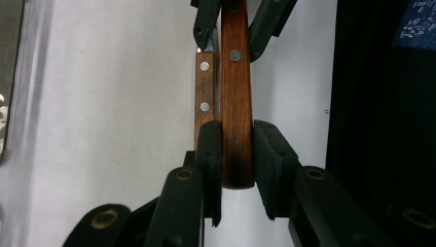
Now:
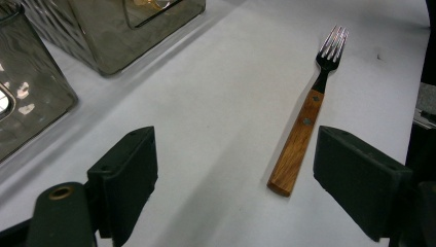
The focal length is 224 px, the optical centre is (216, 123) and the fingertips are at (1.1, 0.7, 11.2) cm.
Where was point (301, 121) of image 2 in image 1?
[199, 108]
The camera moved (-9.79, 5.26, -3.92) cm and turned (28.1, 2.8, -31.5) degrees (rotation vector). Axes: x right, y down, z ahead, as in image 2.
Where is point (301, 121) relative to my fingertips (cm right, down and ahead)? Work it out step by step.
In image 1: (199, 108)
Lens distortion: small
With the camera's turn undone = (199, 108) rotated by (-28.1, -2.8, 31.5) degrees = (166, 207)
Parallax in x = 166 - 301 = -135 px
Pixels from centre = 166 - 216 = -50 px
Depth = (focal length · move right - pixels from centre · move ahead) / parallax = (224 · (-9.79) - (-50) · (-3.92)) / (-135) = (-2192.96 - 196) / (-135) = -2388.96 / (-135) = 17.7 cm
Right of the camera = (x - centre x) · depth / focal length = (301 - 216) · 17.7 / 224 = 6.7 cm
Down from the camera = (y - centre y) · depth / focal length = (121 - 123) · 17.7 / 224 = -0.2 cm
Offset = (right, down, depth) - fingertips = (6.7, -0.2, 17.7) - (1.1, 0.7, 11.2) = (5.6, -0.9, 6.5) cm
Between the fingers? no
